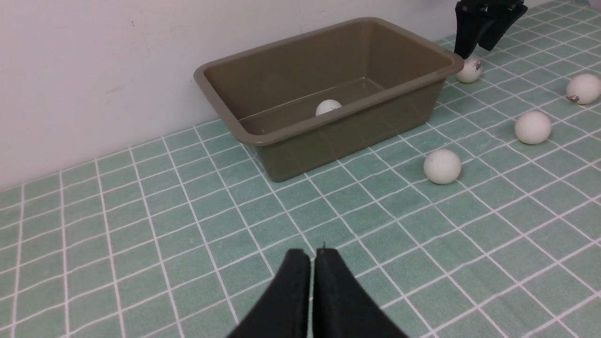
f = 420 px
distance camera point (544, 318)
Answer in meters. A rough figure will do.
0.36 m

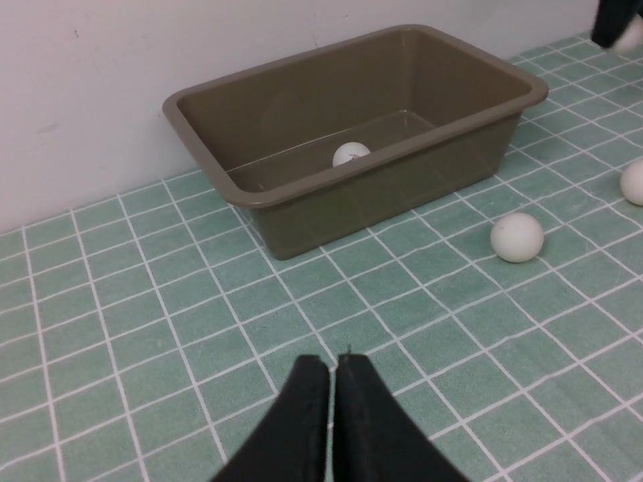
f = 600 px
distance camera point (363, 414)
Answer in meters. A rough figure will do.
0.09 m

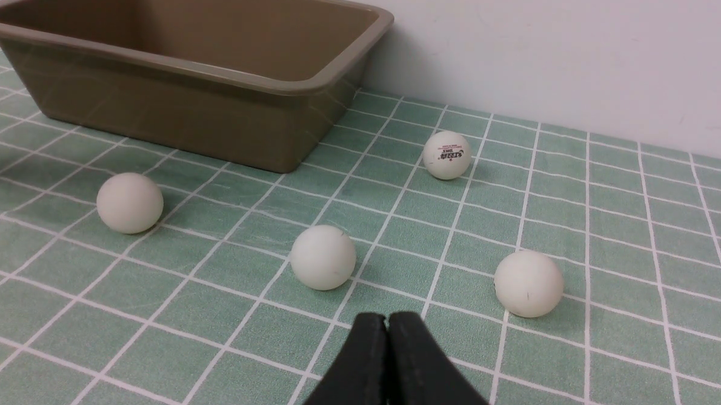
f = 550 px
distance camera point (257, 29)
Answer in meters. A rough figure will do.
0.58 m

